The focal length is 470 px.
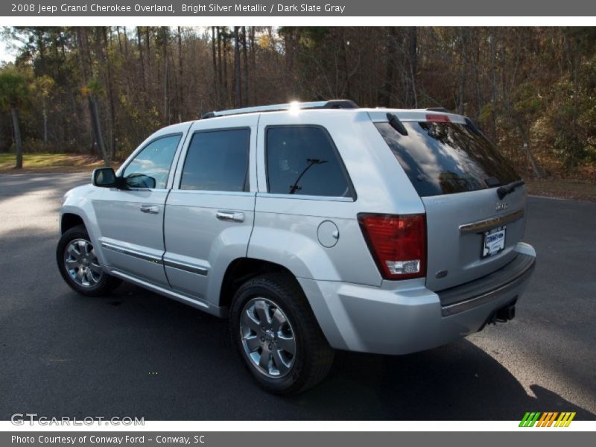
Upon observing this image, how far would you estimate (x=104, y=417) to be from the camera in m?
2.93

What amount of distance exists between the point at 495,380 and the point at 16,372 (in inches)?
136

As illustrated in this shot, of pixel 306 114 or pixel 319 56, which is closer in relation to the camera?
pixel 306 114

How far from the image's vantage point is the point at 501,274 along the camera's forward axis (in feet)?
10.7

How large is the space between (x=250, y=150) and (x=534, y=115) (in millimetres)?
17720

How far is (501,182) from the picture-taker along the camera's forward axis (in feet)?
10.8

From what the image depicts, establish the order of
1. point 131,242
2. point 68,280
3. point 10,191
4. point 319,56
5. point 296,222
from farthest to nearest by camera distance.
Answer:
point 319,56, point 10,191, point 68,280, point 131,242, point 296,222

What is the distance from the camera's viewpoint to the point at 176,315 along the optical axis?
4.58 metres

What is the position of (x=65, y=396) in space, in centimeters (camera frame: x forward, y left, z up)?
(313, 155, -115)

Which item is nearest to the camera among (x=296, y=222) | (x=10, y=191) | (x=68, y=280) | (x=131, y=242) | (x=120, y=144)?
(x=296, y=222)

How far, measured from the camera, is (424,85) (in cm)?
2233

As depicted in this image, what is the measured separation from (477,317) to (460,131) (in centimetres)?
135

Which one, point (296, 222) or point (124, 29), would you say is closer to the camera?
point (296, 222)

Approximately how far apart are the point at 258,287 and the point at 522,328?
2511 mm

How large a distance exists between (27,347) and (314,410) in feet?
8.15

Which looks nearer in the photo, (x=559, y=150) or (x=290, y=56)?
(x=559, y=150)

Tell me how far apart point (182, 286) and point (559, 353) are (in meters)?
3.02

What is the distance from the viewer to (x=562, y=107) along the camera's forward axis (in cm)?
1670

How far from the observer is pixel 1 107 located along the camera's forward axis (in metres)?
30.9

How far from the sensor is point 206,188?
362 cm

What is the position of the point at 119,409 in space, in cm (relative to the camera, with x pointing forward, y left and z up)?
(300, 114, -118)

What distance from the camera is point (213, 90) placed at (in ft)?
117

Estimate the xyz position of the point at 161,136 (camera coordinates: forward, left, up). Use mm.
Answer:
(4234, 1230, 781)
